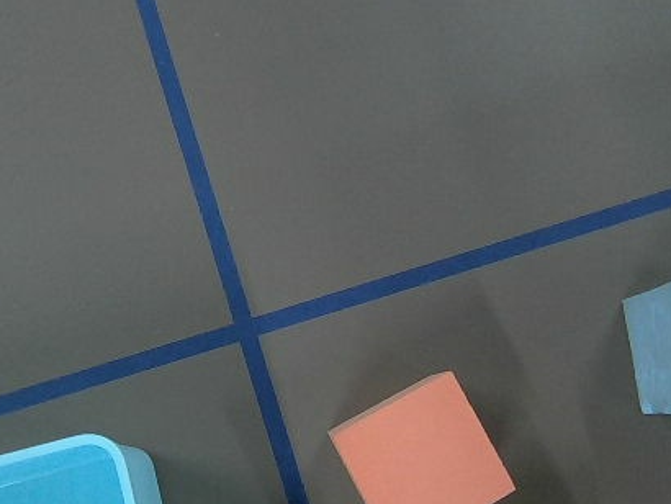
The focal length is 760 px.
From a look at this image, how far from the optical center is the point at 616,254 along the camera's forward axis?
0.419 m

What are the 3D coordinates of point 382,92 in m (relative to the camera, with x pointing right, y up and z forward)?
(0.026, 0.088, 0.429)

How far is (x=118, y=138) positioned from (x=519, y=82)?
0.224 meters

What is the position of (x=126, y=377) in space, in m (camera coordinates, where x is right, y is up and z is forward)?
(-0.109, -0.065, 0.391)

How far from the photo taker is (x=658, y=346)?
38.0cm

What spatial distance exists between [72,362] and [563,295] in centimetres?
26.4

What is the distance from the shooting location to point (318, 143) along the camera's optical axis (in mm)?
421

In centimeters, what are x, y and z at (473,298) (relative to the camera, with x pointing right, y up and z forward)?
(7.4, -2.5, 41.0)

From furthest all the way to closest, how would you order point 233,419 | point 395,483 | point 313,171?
1. point 313,171
2. point 233,419
3. point 395,483

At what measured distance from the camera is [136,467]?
0.326 metres

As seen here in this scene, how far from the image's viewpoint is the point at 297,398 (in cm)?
39.4

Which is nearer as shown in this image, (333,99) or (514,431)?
(514,431)

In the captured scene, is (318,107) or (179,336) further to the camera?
(318,107)

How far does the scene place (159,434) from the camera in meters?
0.387

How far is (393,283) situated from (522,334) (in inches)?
2.92

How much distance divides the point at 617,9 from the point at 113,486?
0.382 meters

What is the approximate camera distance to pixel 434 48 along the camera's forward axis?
43.5cm

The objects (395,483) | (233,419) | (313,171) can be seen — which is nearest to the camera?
(395,483)

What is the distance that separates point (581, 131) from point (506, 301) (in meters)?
0.106

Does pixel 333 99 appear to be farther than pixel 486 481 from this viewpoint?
Yes

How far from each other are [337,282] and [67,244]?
5.73 inches

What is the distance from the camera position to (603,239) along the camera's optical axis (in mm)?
420

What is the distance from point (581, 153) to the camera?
429mm
